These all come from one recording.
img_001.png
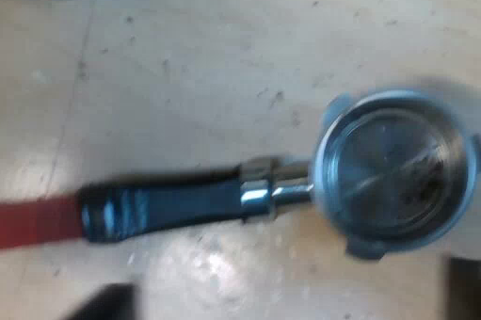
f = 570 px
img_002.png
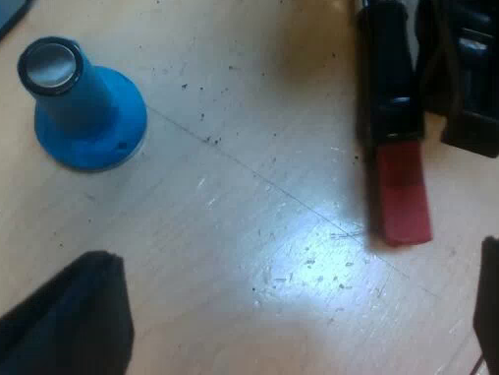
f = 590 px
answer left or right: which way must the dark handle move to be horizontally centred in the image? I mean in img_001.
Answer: right
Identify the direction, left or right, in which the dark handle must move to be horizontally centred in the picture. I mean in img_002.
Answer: left
